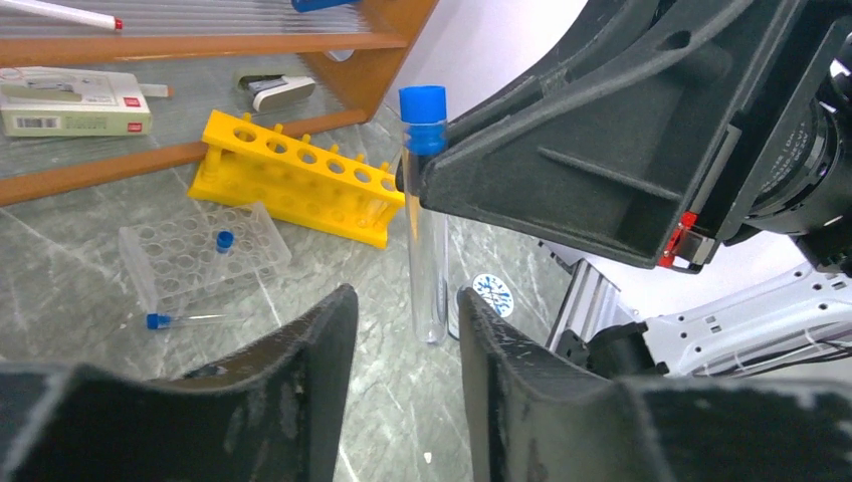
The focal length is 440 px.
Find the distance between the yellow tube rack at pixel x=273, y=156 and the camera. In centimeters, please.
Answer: Approx. 43.2 centimeters
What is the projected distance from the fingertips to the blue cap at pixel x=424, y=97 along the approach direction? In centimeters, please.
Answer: Approx. 1.9 centimeters
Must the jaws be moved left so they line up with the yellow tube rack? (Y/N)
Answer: Y
